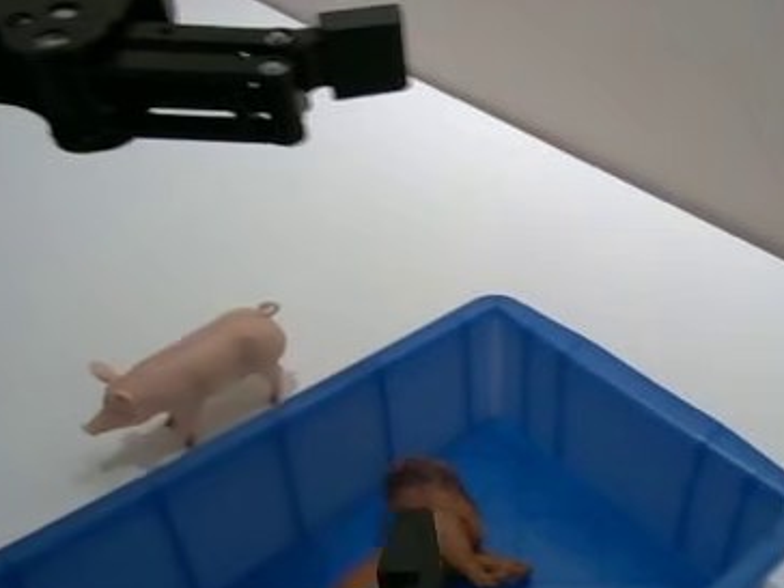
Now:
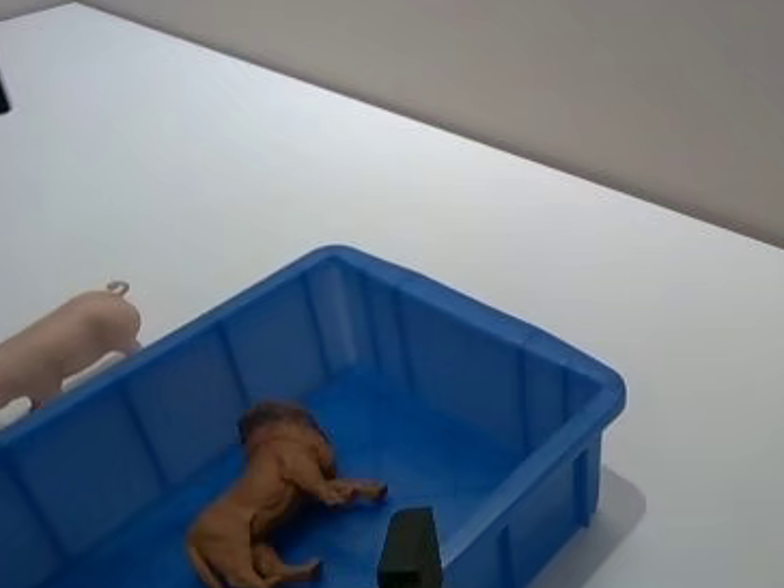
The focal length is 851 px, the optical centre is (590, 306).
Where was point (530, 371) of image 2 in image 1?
[708, 470]
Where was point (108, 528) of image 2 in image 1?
[242, 572]
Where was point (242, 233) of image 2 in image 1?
[384, 252]
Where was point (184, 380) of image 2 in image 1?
[337, 426]
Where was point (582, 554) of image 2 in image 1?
out of view
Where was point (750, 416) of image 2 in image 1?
out of view
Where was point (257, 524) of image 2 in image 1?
out of view
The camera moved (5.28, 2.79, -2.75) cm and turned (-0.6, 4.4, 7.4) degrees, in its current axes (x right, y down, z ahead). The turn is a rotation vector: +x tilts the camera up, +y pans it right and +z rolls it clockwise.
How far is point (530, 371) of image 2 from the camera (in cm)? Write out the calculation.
Same point in image 1: (708, 470)
Lens distortion: small
Without the rotation = (708, 470) rotated by (0.6, -4.4, -7.4) degrees = (661, 447)
Parallax in x = 661 − 530 = 131 px
Pixels from centre = 661 − 590 = 71 px
Depth = (focal length × move right − pixels from centre × move ahead) / parallax = (851 × 5.28 − 71 × (-2.75)) / 131 = (4493.28 − (-195.25)) / 131 = 4688.53 / 131 = 35.8 cm
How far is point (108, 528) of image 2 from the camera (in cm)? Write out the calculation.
Same point in image 1: (242, 572)
Lens distortion: small
Without the rotation = (242, 572) rotated by (0.6, -4.4, -7.4) degrees = (203, 619)
Parallax in x = 203 − 108 = 95 px
Pixels from centre = 203 − 590 = -387 px
Depth = (focal length × move right − pixels from centre × move ahead) / parallax = (851 × 5.28 − (-387) × (-2.75)) / 95 = (4493.28 − 1064.25) / 95 = 3429.03 / 95 = 36.1 cm
